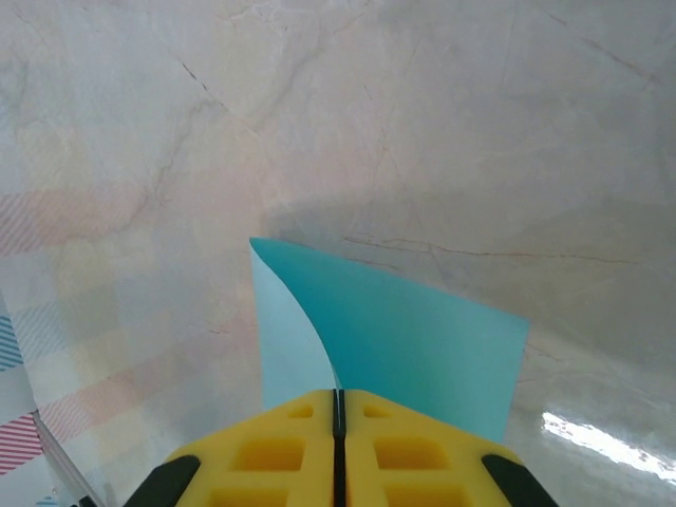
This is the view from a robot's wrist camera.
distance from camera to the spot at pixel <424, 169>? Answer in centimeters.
10.7 cm.
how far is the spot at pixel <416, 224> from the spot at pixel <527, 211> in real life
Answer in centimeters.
2.9 cm.
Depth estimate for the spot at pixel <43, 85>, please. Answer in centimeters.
26.1 cm.
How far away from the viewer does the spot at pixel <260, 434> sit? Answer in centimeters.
6.9 cm.
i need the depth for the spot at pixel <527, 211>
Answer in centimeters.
9.3 cm.
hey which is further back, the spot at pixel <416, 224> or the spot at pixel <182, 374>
The spot at pixel <182, 374>.
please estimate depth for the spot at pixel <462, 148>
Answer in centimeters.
9.9 cm.
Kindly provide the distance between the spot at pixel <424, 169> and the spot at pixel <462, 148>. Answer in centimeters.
1.1 cm.
